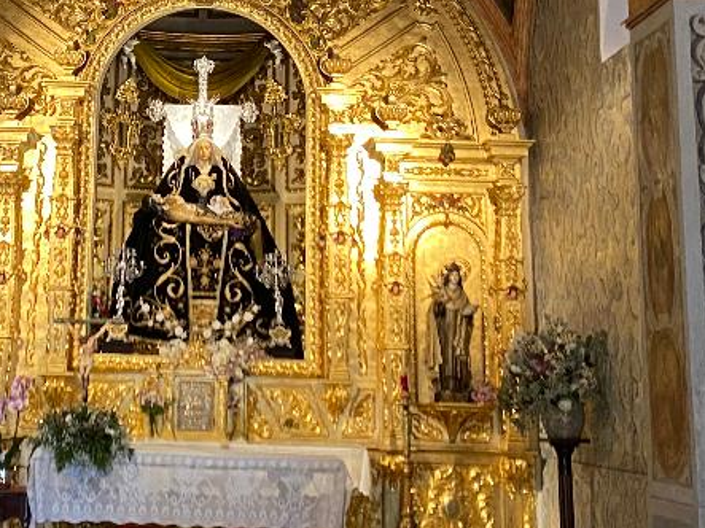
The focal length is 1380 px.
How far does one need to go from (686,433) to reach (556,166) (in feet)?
20.8

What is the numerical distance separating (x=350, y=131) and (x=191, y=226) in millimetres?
1732

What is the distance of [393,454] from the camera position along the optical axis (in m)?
12.4

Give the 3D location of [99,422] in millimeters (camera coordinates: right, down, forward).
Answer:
(-1793, 1125, 9714)

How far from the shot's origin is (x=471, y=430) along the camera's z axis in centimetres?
1251

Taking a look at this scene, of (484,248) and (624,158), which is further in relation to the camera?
(484,248)

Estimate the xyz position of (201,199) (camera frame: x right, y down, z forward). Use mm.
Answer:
(-1403, -596, 12721)

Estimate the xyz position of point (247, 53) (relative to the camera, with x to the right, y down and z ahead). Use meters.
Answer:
(-1.01, -2.03, 13.18)

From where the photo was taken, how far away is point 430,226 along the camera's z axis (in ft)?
42.4

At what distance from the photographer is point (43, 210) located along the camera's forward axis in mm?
12390

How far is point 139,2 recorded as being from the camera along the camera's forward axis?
1289 centimetres

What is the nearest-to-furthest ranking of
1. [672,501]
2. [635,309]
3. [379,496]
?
[672,501], [635,309], [379,496]

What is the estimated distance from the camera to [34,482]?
9.62m

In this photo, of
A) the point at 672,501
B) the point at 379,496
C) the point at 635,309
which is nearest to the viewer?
the point at 672,501

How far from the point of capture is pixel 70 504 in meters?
9.64

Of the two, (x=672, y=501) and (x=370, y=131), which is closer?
(x=672, y=501)

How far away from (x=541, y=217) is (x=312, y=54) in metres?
2.58

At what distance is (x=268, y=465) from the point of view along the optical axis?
988 cm

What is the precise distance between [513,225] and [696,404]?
22.6 ft

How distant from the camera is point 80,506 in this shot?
31.7ft

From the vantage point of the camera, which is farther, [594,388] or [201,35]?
[201,35]

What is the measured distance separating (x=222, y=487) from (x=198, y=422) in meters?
2.41

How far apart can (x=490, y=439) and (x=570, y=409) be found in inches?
76.4
